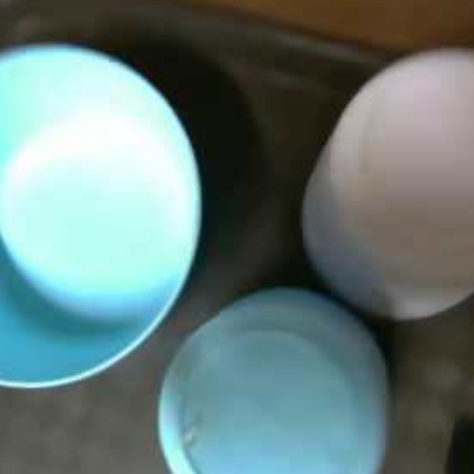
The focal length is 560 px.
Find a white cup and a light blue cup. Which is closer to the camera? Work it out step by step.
White cup: at (445, 168), depth ≈ 13.6 cm
Light blue cup: at (40, 211), depth ≈ 24.6 cm
Compare the depths: 13.6 < 24.6
Closer: white cup
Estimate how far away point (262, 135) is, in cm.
23.3
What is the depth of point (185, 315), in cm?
23.0
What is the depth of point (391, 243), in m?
0.139
